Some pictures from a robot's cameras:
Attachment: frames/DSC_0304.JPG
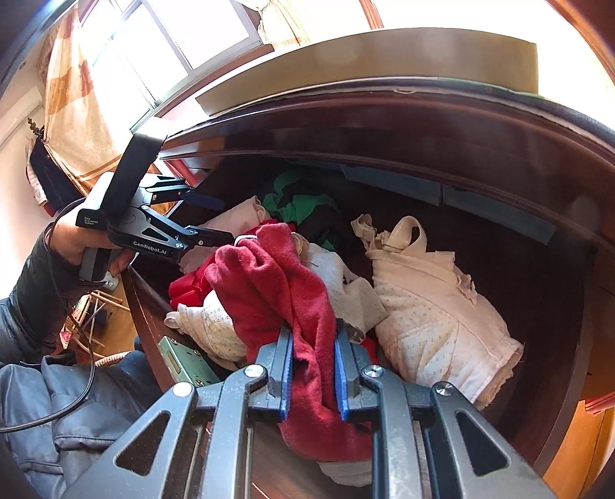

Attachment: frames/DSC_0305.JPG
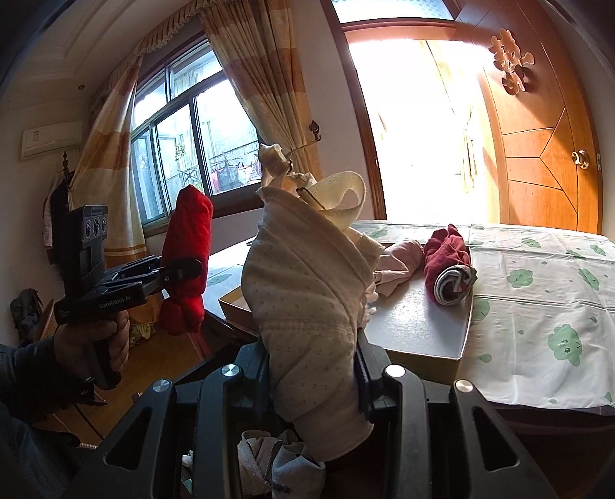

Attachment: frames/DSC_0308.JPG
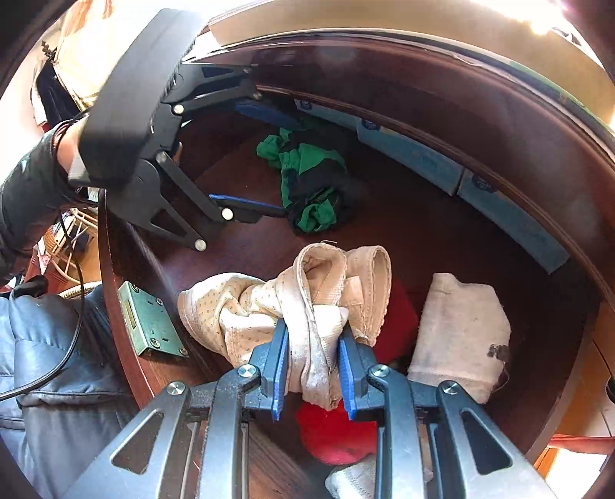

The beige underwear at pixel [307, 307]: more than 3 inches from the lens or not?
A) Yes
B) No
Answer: A
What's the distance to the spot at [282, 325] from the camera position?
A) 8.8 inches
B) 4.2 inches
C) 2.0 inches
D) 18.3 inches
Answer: B
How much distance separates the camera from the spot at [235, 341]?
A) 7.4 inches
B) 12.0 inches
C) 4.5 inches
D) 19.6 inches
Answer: C
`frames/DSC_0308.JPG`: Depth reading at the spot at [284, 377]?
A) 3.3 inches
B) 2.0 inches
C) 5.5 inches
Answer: A
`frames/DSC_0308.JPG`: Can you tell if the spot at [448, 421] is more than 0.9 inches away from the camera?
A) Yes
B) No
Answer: A
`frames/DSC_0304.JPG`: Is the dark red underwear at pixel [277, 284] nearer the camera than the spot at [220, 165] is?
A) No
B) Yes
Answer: B
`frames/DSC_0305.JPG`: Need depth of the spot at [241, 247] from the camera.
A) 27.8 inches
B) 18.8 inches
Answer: A
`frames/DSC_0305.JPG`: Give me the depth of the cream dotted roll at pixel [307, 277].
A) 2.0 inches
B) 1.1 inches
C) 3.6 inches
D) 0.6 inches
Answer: C
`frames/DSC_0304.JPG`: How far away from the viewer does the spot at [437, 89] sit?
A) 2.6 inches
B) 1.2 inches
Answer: A
